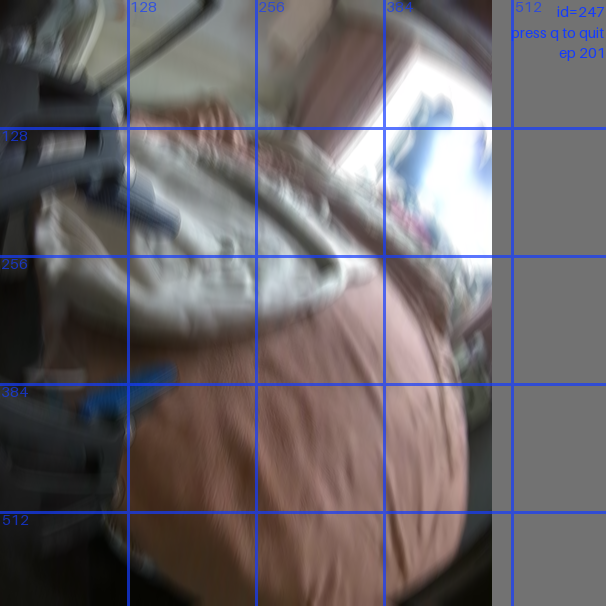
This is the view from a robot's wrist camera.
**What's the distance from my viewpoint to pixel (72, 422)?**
4.9 cm

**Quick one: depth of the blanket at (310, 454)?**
14.1 cm

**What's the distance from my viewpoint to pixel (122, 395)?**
7.8 cm

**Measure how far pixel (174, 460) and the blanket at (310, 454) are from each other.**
9.8 cm

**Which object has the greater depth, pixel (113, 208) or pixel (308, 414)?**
pixel (308, 414)

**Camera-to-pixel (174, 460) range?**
11.1 cm

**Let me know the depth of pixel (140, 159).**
29.2 cm

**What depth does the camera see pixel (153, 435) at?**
11.6 cm

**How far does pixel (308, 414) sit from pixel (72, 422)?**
16.3 cm

